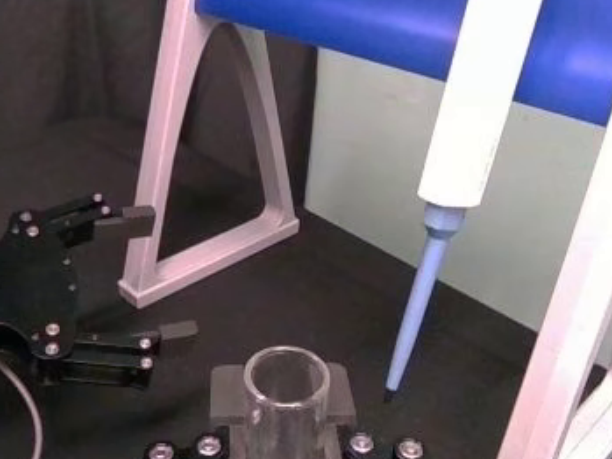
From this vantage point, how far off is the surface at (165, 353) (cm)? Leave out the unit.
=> 33.5
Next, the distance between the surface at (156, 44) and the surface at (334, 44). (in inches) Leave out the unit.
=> 19.5
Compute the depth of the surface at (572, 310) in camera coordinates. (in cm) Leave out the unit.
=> 29.5
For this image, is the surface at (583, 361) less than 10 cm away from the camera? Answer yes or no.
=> No
